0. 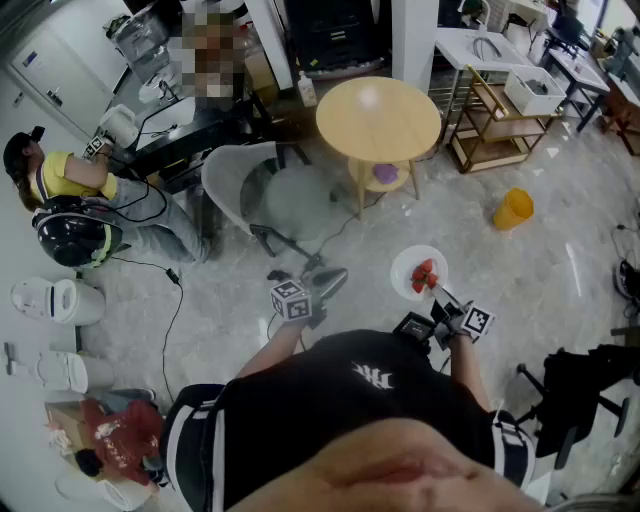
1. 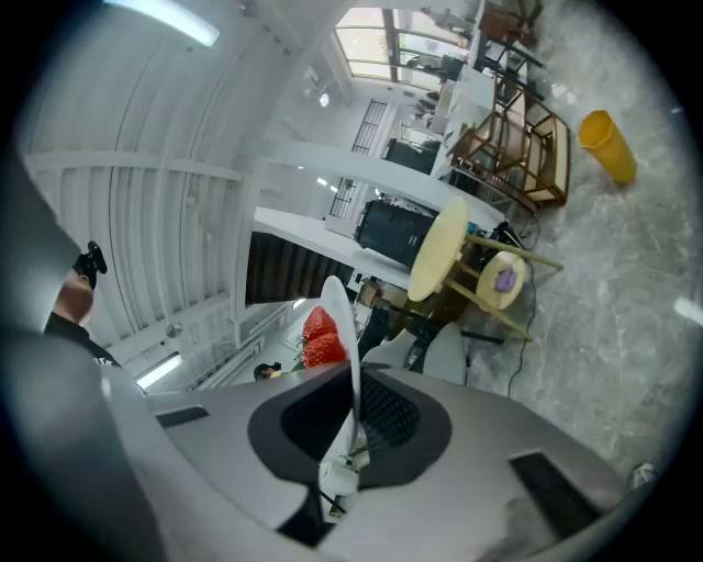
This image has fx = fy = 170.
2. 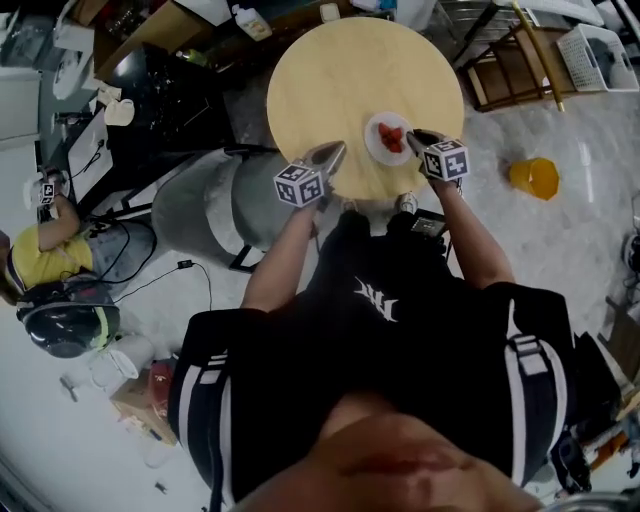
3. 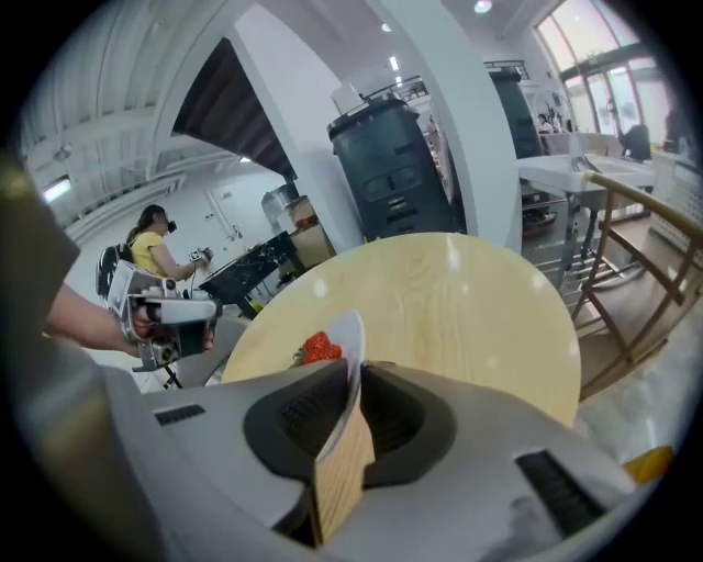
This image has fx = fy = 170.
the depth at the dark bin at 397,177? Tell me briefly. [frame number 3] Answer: Close to 0.83m.
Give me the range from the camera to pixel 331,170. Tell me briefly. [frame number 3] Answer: Looks like 1.02m.
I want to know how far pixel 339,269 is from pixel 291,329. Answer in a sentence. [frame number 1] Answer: I'd say 1.96m.
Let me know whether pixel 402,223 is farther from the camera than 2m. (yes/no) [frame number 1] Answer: No.
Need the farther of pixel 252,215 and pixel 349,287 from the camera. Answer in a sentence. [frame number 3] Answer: Pixel 252,215 is the more distant one.
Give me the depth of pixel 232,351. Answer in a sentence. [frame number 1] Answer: The camera is 2.46m from pixel 232,351.
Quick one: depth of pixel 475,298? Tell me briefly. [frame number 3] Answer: Estimated at 0.20m.
